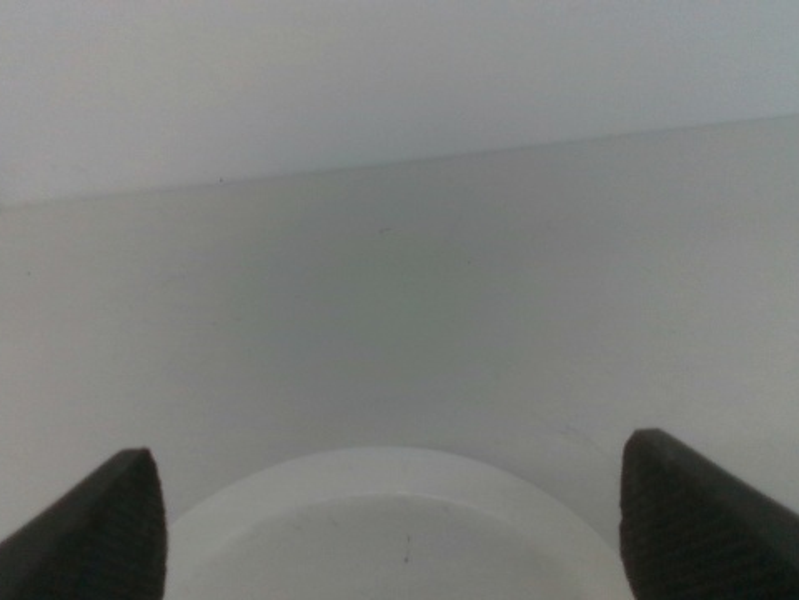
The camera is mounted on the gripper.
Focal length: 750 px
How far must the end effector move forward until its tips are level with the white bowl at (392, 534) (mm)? 152mm
